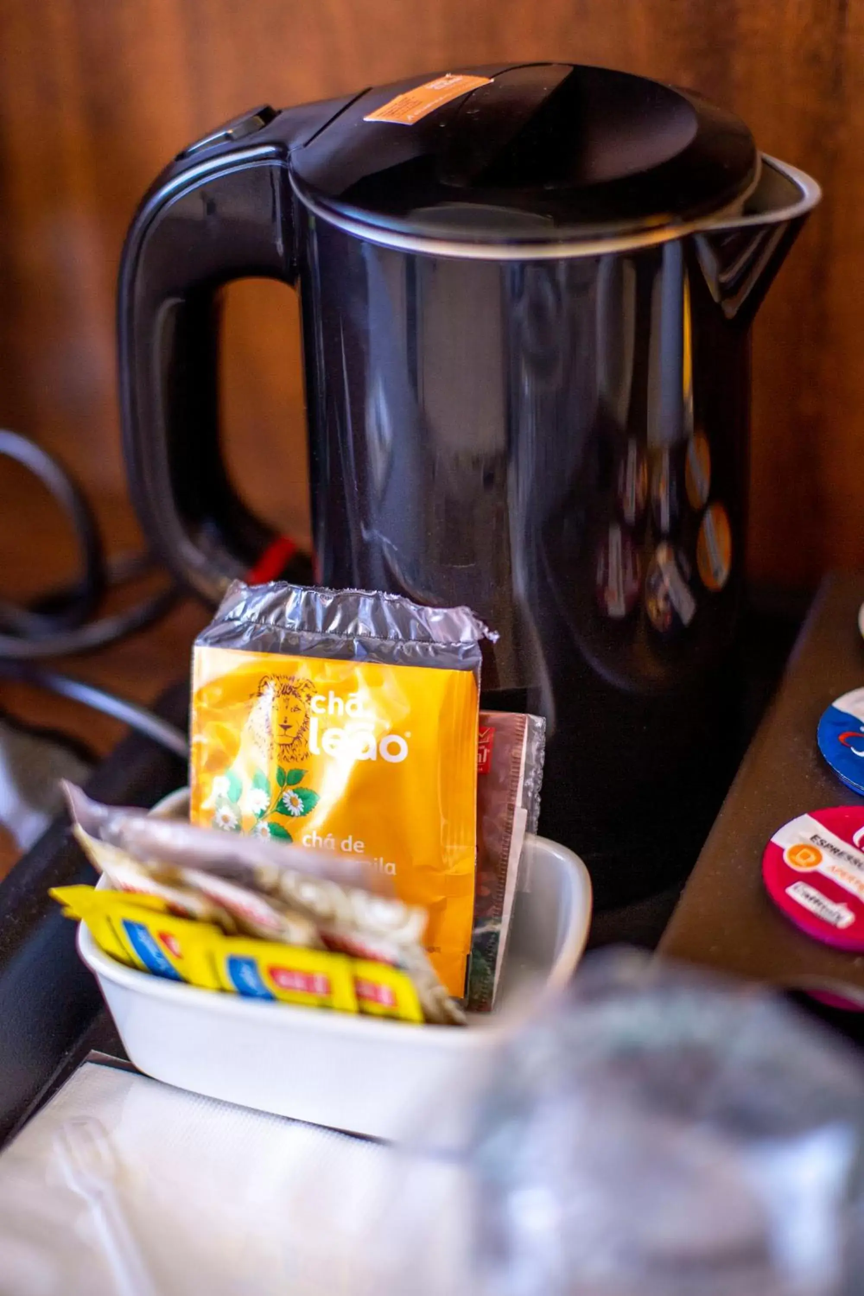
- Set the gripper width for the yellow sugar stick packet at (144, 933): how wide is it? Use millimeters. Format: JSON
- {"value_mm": 16}
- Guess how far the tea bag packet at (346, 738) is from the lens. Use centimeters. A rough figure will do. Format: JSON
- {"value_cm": 49}
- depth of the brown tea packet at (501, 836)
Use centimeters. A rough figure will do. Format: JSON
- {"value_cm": 50}
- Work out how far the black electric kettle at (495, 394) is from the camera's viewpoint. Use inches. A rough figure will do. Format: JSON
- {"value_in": 18}
